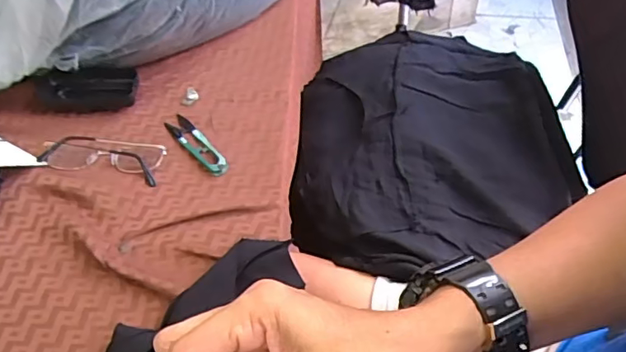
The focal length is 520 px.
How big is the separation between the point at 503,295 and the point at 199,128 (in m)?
0.386

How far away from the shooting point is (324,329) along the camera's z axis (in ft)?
0.744

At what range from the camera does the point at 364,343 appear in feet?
0.740

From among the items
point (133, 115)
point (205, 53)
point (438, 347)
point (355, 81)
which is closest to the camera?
point (438, 347)

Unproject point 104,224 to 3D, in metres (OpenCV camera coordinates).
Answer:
(-0.193, 0.045, 0.475)

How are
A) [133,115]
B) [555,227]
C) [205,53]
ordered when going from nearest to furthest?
[555,227]
[133,115]
[205,53]

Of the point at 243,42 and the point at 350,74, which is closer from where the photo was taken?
the point at 243,42

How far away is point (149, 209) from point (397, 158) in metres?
0.300

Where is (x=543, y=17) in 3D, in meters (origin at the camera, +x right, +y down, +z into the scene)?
(0.740, -0.509, 1.690)

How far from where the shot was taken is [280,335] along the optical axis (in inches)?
8.93

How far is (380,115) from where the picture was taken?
26.98 inches

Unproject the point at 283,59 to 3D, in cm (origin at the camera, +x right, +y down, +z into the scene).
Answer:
(-3.6, -14.2, 63.4)

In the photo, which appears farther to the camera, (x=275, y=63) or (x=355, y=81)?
(x=355, y=81)

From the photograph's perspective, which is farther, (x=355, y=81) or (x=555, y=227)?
(x=355, y=81)

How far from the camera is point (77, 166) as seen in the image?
0.527 meters

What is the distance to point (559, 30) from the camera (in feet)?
5.360

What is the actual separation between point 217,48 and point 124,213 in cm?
26.2

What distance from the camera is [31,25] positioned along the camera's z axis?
477 mm

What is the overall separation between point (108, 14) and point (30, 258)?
24.1cm

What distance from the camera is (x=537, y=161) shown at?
60.2 centimetres

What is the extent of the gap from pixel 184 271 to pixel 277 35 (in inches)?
13.55

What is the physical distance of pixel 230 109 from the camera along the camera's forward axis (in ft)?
1.889

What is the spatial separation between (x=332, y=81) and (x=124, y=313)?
1.508 feet
